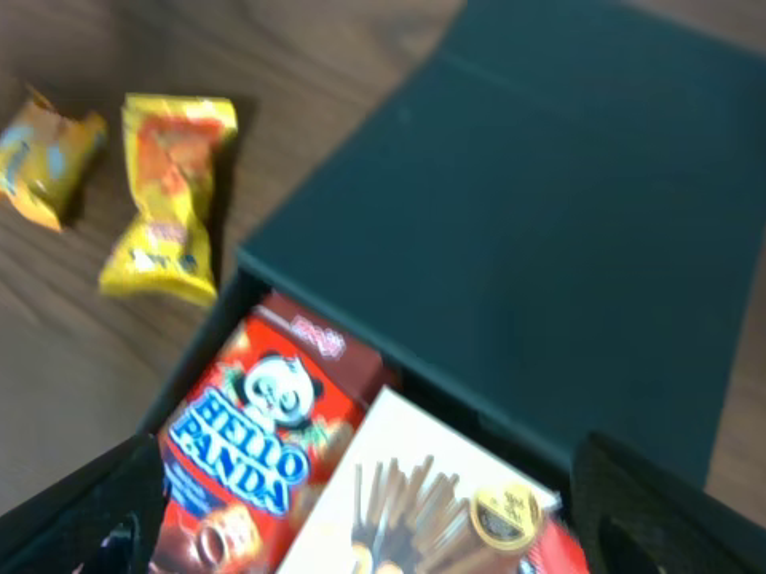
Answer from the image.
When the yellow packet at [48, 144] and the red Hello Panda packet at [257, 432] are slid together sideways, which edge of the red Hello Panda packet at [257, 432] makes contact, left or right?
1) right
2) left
2
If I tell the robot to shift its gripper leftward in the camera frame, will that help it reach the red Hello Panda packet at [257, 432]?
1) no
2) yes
2
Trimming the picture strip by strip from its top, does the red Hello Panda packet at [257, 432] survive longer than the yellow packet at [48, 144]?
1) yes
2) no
1
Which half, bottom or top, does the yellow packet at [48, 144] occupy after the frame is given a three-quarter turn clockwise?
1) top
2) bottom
2
